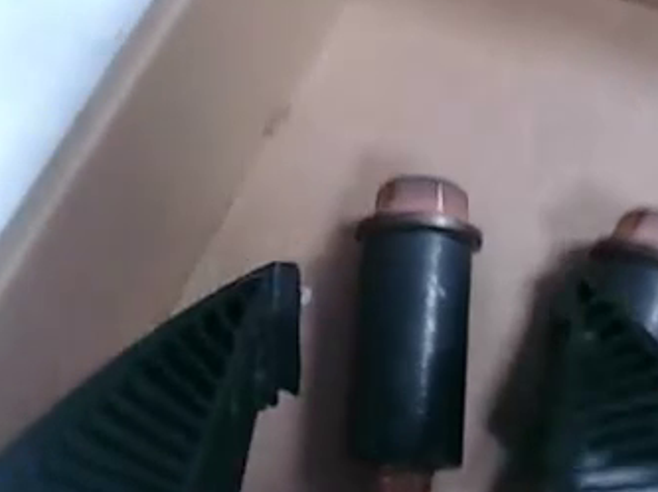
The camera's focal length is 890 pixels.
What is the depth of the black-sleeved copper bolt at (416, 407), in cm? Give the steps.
Real size ≈ 1.7 cm
Opposite edges: (353, 405), (463, 410)
Size in the image = √((463 − 353)² + (410 − 405)²) = 110 px
Depth = focal length × real size ÷ size in the image = 890 × 1.7 ÷ 110 = 13.8 cm
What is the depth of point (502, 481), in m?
0.142
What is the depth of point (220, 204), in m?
0.162
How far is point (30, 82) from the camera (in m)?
0.177
